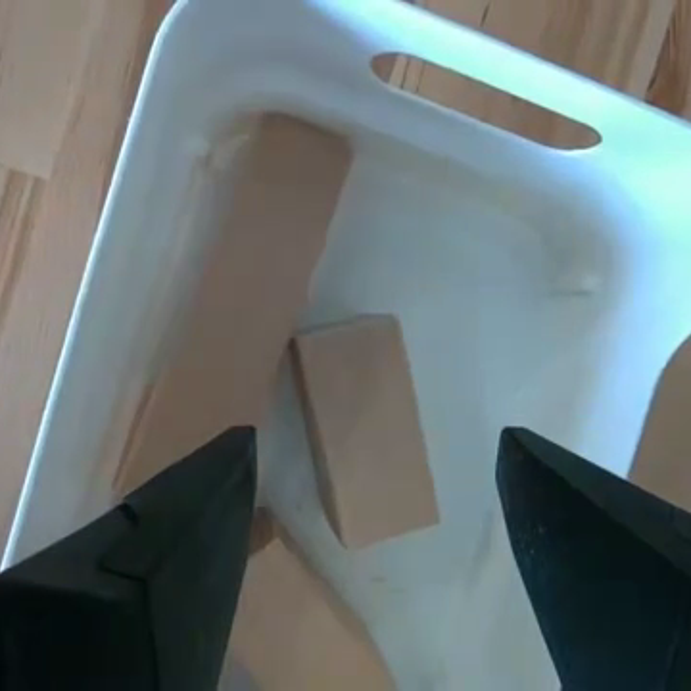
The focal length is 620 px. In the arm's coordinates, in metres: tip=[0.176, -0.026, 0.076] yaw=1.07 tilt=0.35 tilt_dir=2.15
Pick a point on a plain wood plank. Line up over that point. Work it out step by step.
Plain wood plank: pixel (350, 356)
Spot straight below the gripper: (327, 409)
Error right in the picture: about 0.007 m
Error up in the picture: about 0.015 m
Picture right, in the arm's axes = (cos(yaw), sin(yaw)) = (cos(1.07), sin(1.07)) = (0.480, 0.877)
Picture up, in the arm's axes = (-sin(yaw), cos(yaw)) = (-0.877, 0.480)
Move = error right * picture right + error up * picture up = 0.007 * (0.480, 0.877) + 0.015 * (-0.877, 0.480) = (-0.010, 0.013) m
New position = tip + move = (0.176, -0.026) + (-0.010, 0.013) = (0.166, -0.013) m
Distance to move = sqrt((-0.010)^2 + 0.013^2) = 0.016 m
Lined up before moving (within 0.02 m)? 0.016 < 0.02, so yes
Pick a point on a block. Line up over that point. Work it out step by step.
Block: pixel (302, 645)
Spot straight below the gripper: (327, 409)
Error right in the picture: about -0.007 m
Error up in the picture: about -0.066 m
Picture right, in the arm's axes = (cos(yaw), sin(yaw)) = (cos(1.07), sin(1.07)) = (0.480, 0.877)
Picture up, in the arm's axes = (-sin(yaw), cos(yaw)) = (-0.877, 0.480)
Move = error right * picture right + error up * picture up = -0.007 * (0.480, 0.877) + (-0.066) * (-0.877, 0.480) = (0.055, -0.038) m
New position = tip + move = (0.176, -0.026) + (0.055, -0.038) = (0.231, -0.064) m
Distance to move = sqrt(0.055^2 + (-0.038)^2) = 0.067 m
Lined up before moving (within 0.02 m)? 0.067 >= 0.02, so no
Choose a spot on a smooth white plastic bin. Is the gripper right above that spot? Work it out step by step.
Smooth white plastic bin: pixel (549, 260)
Spot straight below the gripper: (327, 409)
Error right in the picture: about 0.082 m
Error up in the picture: about 0.046 m
Picture right, in the arm's axes = (cos(yaw), sin(yaw)) = (cos(1.07), sin(1.07)) = (0.480, 0.877)
Picture up, in the arm's axes = (-sin(yaw), cos(yaw)) = (-0.877, 0.480)
Move = error right * picture right + error up * picture up = 0.082 * (0.480, 0.877) + 0.046 * (-0.877, 0.480) = (-0.001, 0.094) m
New position = tip + move = (0.176, -0.026) + (-0.001, 0.094) = (0.175, 0.068) m
Distance to move = sqrt((-0.001)^2 + 0.094^2) = 0.094 m
Lined up (within 0.02 m)? 0.094 >= 0.02, so no
